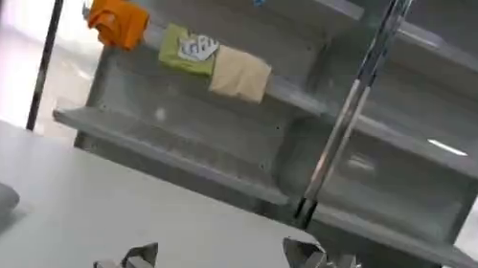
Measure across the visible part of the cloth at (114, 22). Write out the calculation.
Real size ≈ 19.1 cm
Edge pixels: (88, 16), (144, 30)
Apparent size = sqrt((144 - 88)^2 + (30 - 16)^2) = 58 px
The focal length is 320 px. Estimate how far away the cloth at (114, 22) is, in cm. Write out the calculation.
Distance = focal length * real size / apparent size = 320 * 19.1 / 58 = 105.4 cm
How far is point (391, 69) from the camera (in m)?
1.42
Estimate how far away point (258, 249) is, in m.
0.49
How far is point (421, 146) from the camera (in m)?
1.18
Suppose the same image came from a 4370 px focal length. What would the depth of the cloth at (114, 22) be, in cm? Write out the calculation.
Distance = focal length * real size / apparent size = 4370 * 19.1 / 58 = 1439.1 cm
